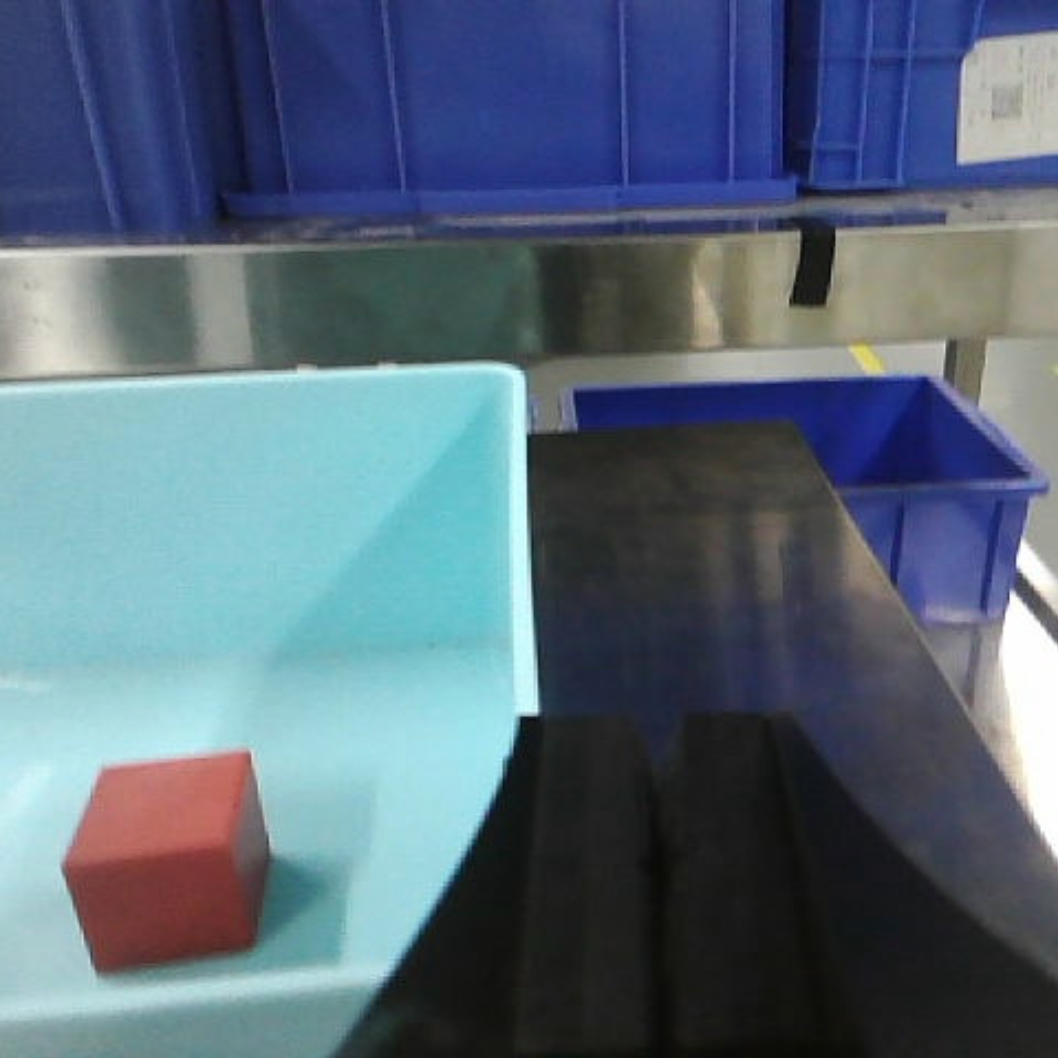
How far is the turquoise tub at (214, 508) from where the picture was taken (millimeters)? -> ~354 millimeters
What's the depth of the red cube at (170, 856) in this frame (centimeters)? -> ~24.8 centimeters
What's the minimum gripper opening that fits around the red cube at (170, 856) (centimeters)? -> ~4.9 centimeters
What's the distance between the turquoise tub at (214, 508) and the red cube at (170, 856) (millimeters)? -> ~135 millimeters
